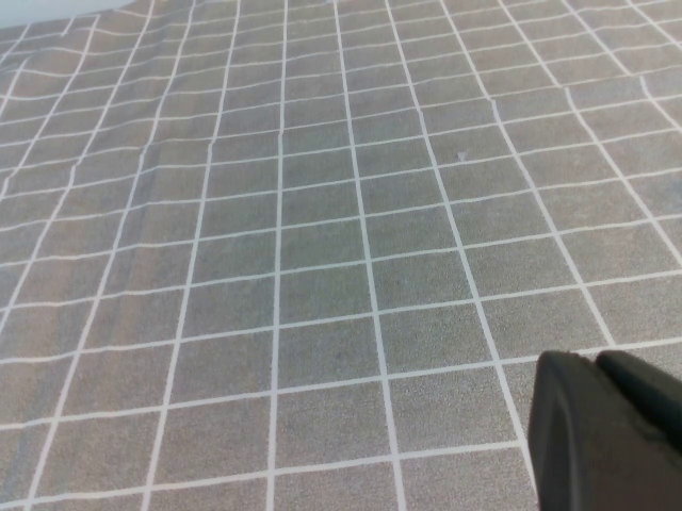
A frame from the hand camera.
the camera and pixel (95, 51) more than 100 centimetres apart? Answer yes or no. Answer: no
